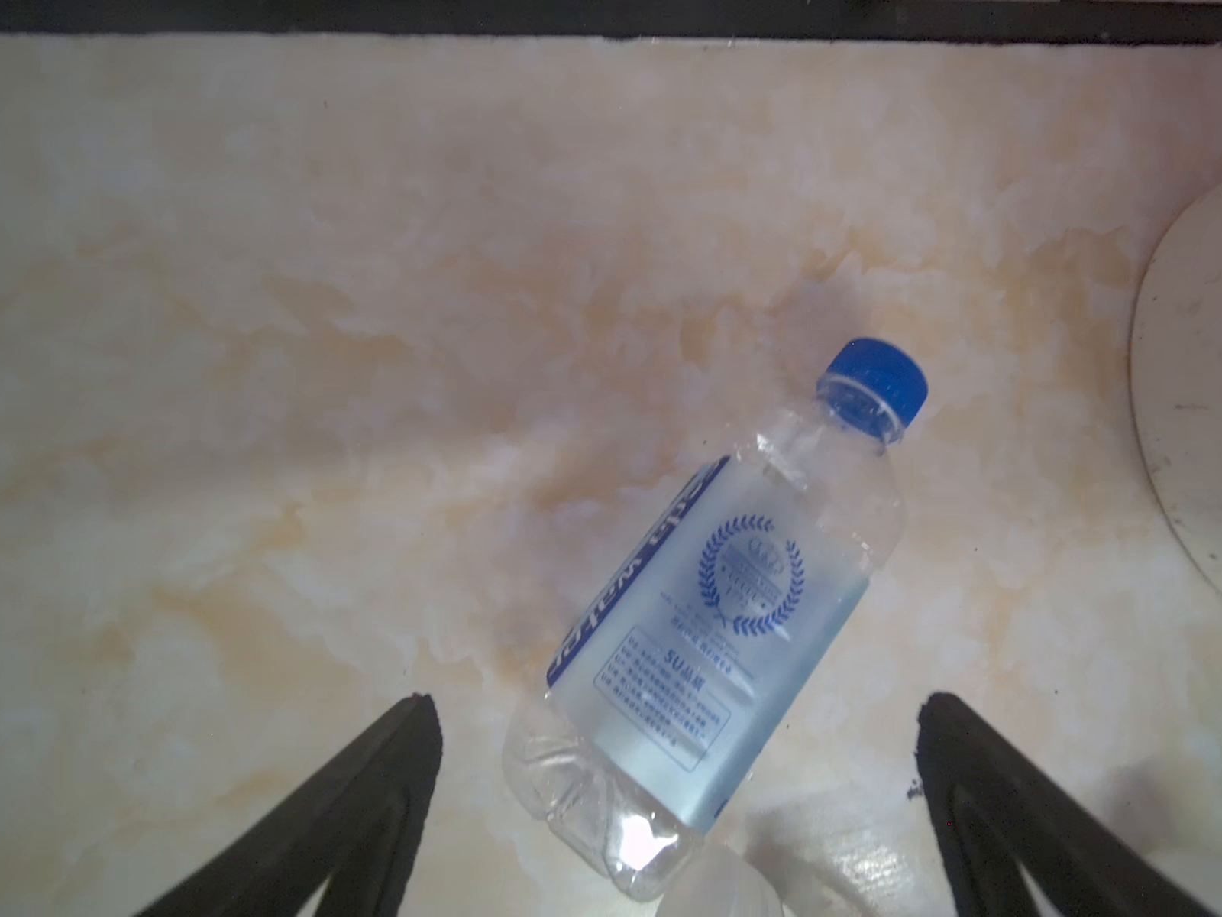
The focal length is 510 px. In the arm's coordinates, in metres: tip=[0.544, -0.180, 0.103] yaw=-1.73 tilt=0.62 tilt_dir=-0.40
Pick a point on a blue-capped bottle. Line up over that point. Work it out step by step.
Blue-capped bottle: at (725, 604)
Where the gripper would land: (646, 675)
Offset right in the picture ≈ 0.021 m
Offset up in the picture ≈ 0.015 m
Picture right, in the arm's axes = (cos(yaw), sin(yaw)) = (cos(-1.73), sin(-1.73)) = (-0.159, -0.987)
Picture up, in the arm's axes = (-sin(yaw), cos(yaw)) = (0.987, -0.159)
Move = offset right × picture right + offset up × picture up = 0.021 × (-0.159, -0.987) + 0.015 × (0.987, -0.159) = (0.011, -0.023) m
Goal = tip + move = (0.544, -0.180) + (0.011, -0.023) = (0.555, -0.203) m
Distance to move = √(0.011² + (-0.023)²) = 0.025 m
Lined up already (within 0.02 m)? 0.025 ≥ 0.02, so no
